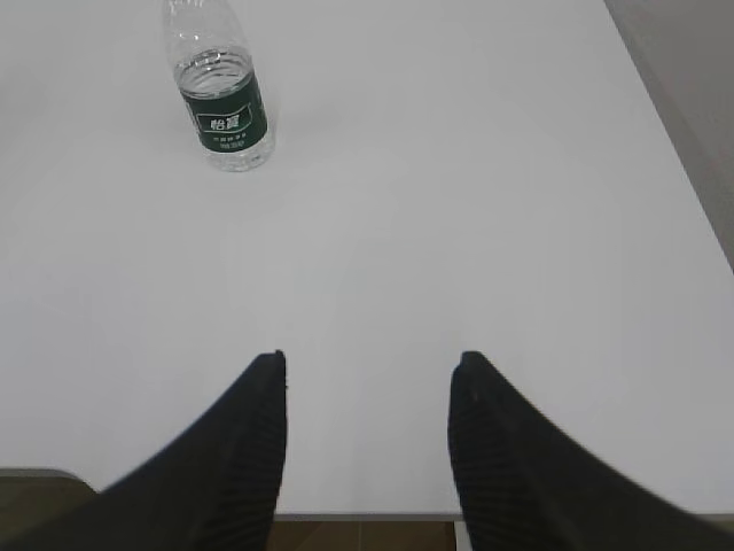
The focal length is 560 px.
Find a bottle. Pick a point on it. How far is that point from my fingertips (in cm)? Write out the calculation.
Where the fingertips would meet: pixel (364, 372), depth: about 12.1 cm
Bottle: pixel (220, 96), depth: about 41.7 cm
Ahead = object depth - fingertip depth = 41.7 - 12.1 = 29.6 cm
Right of the fingertips: about -10.9 cm
Down from the fingertips: about -14.2 cm
Distance = sqrt(ahead^2 + right^2 + down^2) = sqrt(29.6^2 + (-10.9)^2 + (-14.2)^2) = 34.6 cm
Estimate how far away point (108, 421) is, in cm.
34.7
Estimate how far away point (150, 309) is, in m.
0.396
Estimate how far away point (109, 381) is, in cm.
36.3
